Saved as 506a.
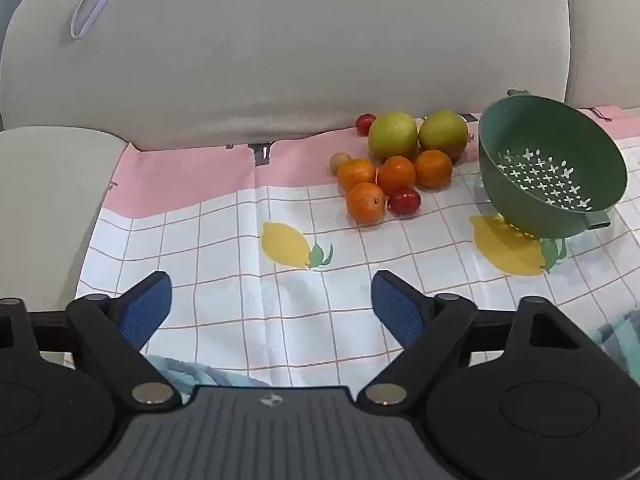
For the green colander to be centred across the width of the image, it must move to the left.
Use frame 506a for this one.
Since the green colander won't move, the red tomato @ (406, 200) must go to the right in the image to meet it.
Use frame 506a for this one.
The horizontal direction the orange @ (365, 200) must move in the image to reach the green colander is right.
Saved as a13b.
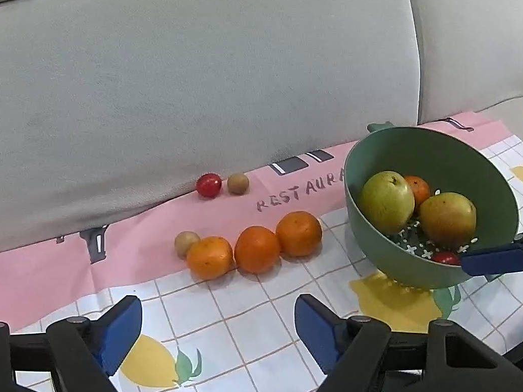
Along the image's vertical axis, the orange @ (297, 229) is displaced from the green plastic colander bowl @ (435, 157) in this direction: down.
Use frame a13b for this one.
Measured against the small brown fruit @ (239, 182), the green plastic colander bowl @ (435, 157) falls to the right in the image.
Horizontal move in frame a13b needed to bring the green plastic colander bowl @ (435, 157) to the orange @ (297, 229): left.
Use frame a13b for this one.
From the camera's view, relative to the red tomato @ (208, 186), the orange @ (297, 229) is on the right.
